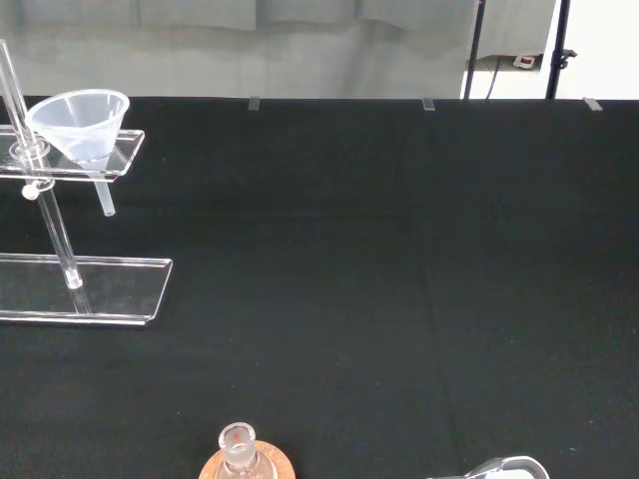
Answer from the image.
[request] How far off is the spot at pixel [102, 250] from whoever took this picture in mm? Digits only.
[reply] 743
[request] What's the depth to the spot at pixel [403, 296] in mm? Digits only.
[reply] 695
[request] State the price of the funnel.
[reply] The photo doesn't show what the funnel cost, so I can't tell.
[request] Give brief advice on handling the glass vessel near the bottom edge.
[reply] Grip it gently and keep it upright
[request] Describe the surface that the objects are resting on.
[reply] A flat black covering
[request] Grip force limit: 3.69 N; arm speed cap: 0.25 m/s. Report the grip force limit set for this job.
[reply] The grip force limit is 3.69 N.
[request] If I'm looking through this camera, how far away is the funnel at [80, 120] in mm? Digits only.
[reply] 566
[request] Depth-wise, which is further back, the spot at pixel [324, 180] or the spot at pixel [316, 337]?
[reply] spot at pixel [324, 180]
